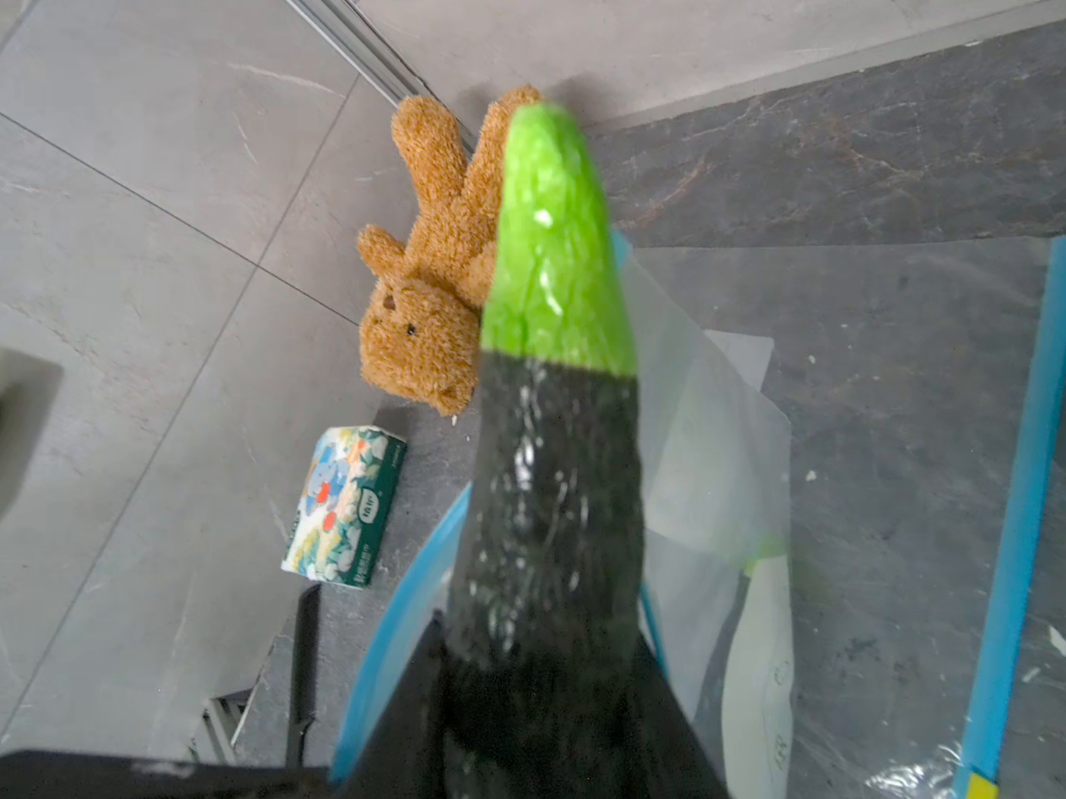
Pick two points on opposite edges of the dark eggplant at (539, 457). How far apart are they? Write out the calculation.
Physical size ≈ 2.3 cm
Opposite edges: (475, 456), (640, 459)
Size in pixels = √((640 - 475)² + (459 - 456)²) = 165 px
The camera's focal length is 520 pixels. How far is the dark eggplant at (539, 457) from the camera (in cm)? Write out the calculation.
Depth = focal length × physical size / size in pixels = 520 × 2.3 / 165 = 7.2 cm
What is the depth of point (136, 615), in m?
0.538
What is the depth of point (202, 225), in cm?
55.0
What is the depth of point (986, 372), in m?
0.265
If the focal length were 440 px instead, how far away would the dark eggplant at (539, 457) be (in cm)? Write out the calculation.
Depth = focal length × physical size / size in pixels = 440 × 2.3 / 165 = 6.1 cm
